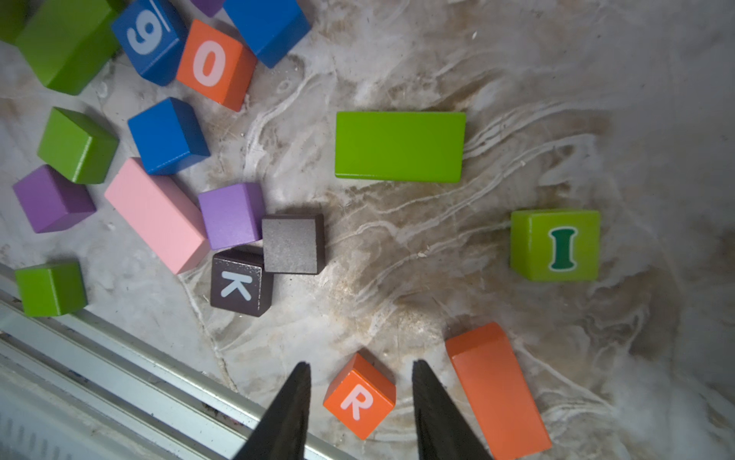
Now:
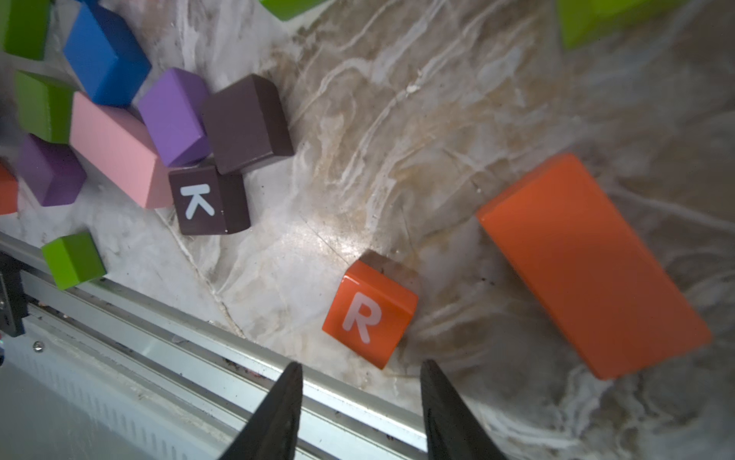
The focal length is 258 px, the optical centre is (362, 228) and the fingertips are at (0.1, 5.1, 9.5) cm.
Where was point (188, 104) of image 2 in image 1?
[250, 212]
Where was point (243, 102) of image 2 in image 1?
[303, 231]
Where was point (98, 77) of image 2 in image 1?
[163, 159]
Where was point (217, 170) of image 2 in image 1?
[264, 269]
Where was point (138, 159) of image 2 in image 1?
[183, 235]
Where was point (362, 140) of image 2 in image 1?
[380, 274]
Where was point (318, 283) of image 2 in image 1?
[319, 361]
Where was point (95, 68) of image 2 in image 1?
[162, 149]
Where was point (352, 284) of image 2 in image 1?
[356, 377]
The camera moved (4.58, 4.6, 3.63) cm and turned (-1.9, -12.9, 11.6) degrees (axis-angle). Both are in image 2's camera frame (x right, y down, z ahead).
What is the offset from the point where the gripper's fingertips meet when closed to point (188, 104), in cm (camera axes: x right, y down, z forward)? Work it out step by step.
Match in image 1: (250, 212)
Lens distortion: small
Without the rotation = (250, 212) rotated by (1.9, 12.9, -11.6) degrees = (312, 221)
Parallax in x = 312 - 188 = 124 px
Pixels from centre = 312 - 362 = -50 px
Depth = (focal length * move right - pixels from centre * move ahead) / parallax = (258 * 4.58 - (-50) * 3.63) / 124 = (1181.64 - (-181.5)) / 124 = 1363.14 / 124 = 11.0 cm
Right of the camera ≈ -7.4 cm
Down from the camera ≈ -4.9 cm
From the fingertips = (right, down, depth) - fingertips = (-7.4, -4.9, 11.0) - (0.1, 5.1, 9.5) = (-7.5, -10.0, 1.5) cm
Between the fingers? no
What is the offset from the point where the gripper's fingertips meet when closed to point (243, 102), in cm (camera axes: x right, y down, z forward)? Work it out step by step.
Match in image 1: (303, 231)
Lens distortion: small
Without the rotation = (303, 231) rotated by (1.9, 12.9, -11.6) degrees = (363, 228)
Parallax in y = 228 - 102 = 126 px
Pixels from centre = 228 - 228 = 0 px
Depth = (focal length * move down - pixels from centre * move ahead) / parallax = (258 * 4.6 - 0 * 3.63) / 126 = (1186.8 - 0) / 126 = 1186.8 / 126 = 9.4 cm
Right of the camera ≈ -4.4 cm
Down from the camera ≈ -4.3 cm
From the fingertips = (right, down, depth) - fingertips = (-4.4, -4.3, 9.4) - (0.1, 5.1, 9.5) = (-4.5, -9.4, -0.1) cm
Between the fingers? no
